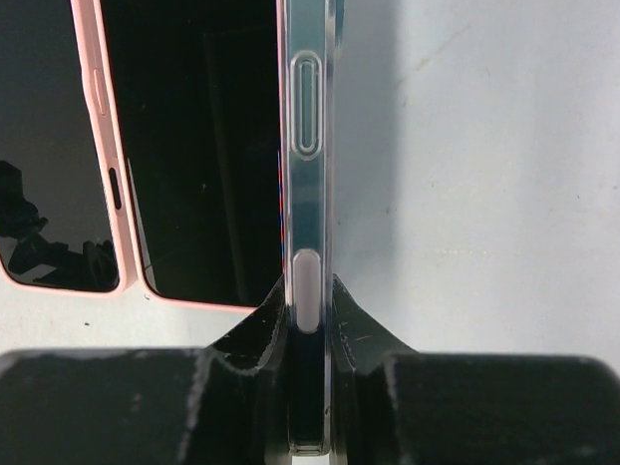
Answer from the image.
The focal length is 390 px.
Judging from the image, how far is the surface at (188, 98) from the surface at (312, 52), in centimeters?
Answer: ~9.1 centimeters
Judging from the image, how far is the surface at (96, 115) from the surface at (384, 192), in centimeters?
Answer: ~12.8 centimeters
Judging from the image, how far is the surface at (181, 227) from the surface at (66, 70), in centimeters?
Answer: ~8.3 centimeters
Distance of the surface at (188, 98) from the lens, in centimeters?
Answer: ~16.0 centimeters
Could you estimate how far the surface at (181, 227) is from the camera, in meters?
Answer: ~0.178 meters
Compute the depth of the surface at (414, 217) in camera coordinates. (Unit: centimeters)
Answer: ~16.5 centimeters
